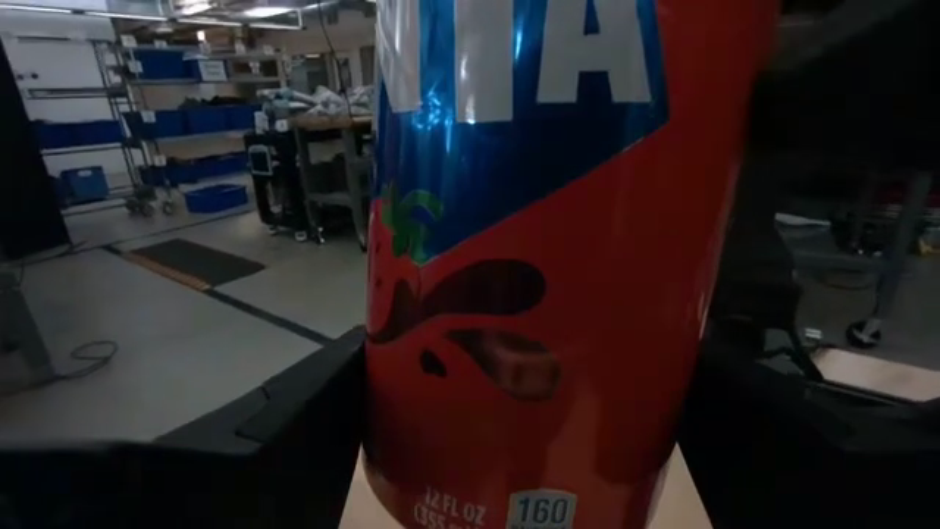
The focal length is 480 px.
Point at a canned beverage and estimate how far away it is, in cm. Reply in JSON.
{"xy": [563, 105], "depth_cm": 6.1}
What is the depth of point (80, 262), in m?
3.517
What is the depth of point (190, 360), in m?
2.161
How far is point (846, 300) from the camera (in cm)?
234.3
